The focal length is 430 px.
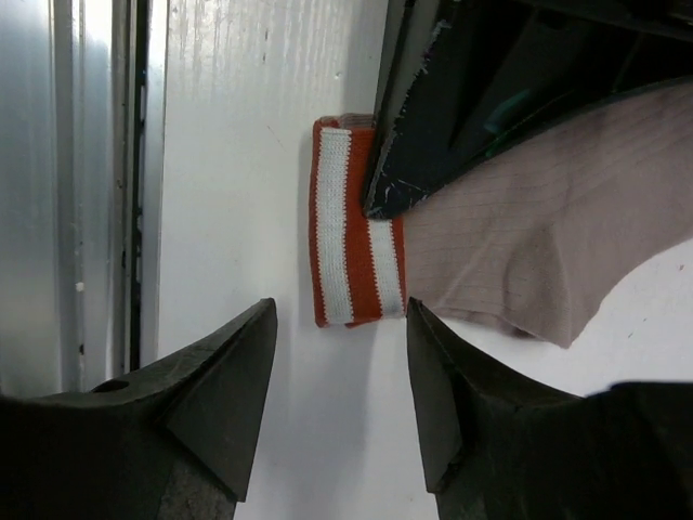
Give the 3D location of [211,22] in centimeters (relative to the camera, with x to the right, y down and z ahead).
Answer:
(-5.0, -8.2, 14.7)

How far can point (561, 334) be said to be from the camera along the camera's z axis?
7.36 inches

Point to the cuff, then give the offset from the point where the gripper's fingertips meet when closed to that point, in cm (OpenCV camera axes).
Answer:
(352, 228), offset (0.4, -2.9, 0.5)

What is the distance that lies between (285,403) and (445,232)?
10.2cm

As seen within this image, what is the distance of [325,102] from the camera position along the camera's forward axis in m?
0.160

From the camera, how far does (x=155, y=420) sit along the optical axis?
0.201 feet

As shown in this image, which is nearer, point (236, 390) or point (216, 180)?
point (236, 390)

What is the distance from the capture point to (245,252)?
0.551ft

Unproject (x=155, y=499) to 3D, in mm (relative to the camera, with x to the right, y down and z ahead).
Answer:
(-32, 38, 67)

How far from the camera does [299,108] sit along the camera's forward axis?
15.9 cm

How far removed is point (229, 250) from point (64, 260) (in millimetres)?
59

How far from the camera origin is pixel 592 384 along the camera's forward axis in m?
0.209

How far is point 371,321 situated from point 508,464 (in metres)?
0.112

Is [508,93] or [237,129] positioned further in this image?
[237,129]

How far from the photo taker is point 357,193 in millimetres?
152

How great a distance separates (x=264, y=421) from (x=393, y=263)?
3.63 inches

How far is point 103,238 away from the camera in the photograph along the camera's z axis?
0.157 metres

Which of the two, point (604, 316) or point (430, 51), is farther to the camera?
point (604, 316)
